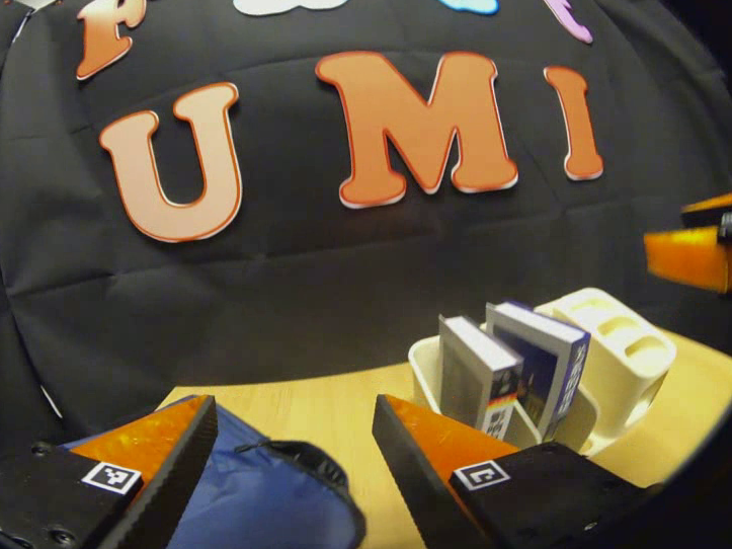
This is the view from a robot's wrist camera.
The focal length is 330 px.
Please report the distance between the lens and the point at (169, 374). A rough figure will do. Don't use digits.
six hundred sixty-one millimetres
How far back from the lens is the point at (71, 152)? A rough figure will do. Don't use digits.
four hundred forty-five millimetres
How far off is the point at (167, 80) from whoever took this picture? A rough figure will do. Don't use digits.
four hundred forty millimetres
